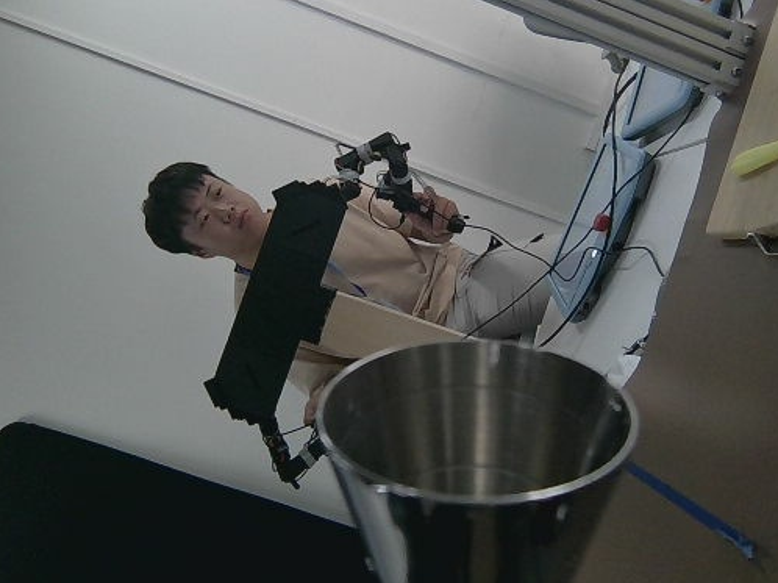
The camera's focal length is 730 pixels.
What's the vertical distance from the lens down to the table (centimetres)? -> 32.0 cm
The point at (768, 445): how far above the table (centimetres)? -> 0.0 cm
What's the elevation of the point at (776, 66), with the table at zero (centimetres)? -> 1.6 cm
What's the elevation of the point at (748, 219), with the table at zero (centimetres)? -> 1.7 cm
